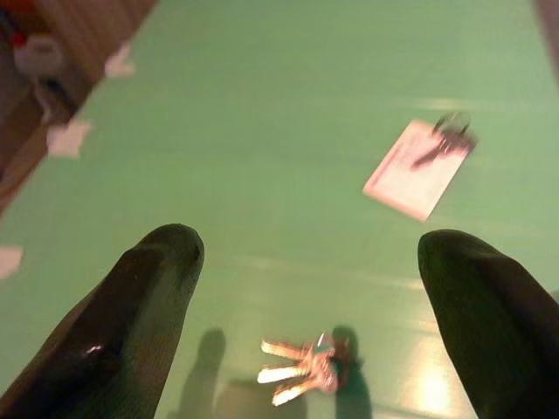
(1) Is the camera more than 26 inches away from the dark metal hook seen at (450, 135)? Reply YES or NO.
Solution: NO
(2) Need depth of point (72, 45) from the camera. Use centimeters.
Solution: Around 88.2 centimeters.
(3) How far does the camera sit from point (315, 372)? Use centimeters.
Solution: Maybe 21.9 centimeters.
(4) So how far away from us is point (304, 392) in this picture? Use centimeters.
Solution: It's about 21.5 centimeters away.
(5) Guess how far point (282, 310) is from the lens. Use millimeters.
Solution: The camera is 246 millimeters from point (282, 310).
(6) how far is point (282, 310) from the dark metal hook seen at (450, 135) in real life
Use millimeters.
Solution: Estimated: 208 millimeters.
